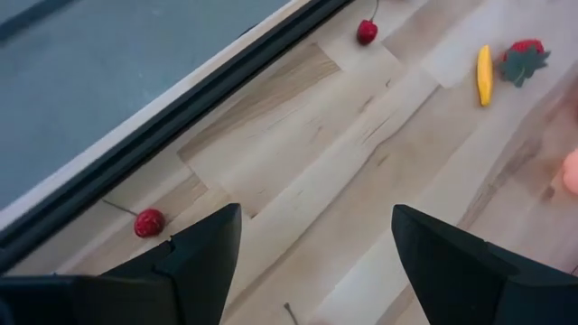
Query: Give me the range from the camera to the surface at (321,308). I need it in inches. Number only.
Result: 9.3
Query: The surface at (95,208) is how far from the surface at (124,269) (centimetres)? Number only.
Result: 21.5
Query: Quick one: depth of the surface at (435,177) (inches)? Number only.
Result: 10.8
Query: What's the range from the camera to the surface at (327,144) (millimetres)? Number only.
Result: 270
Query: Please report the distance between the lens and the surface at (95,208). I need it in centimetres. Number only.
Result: 23.5
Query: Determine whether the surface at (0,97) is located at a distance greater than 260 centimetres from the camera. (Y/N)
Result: N
